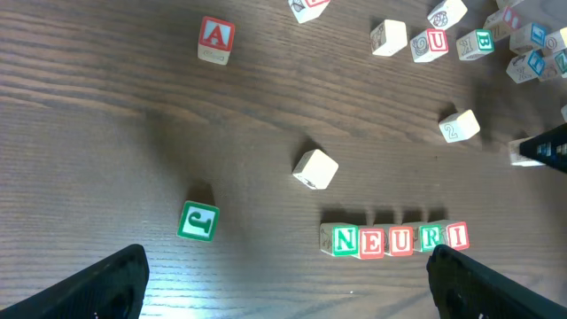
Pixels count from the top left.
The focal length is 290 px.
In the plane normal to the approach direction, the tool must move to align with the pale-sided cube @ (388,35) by 12.0 centimetres to the right and 5.5 centimetres up.
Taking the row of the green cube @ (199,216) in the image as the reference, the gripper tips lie below it.
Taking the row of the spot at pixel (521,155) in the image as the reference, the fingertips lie below it.
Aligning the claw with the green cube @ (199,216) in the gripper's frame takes 7.3 centimetres to the left and 8.1 centimetres down.
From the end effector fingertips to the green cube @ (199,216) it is 17.0 centimetres.
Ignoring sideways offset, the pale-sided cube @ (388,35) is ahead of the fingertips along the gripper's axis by 29.3 centimetres.
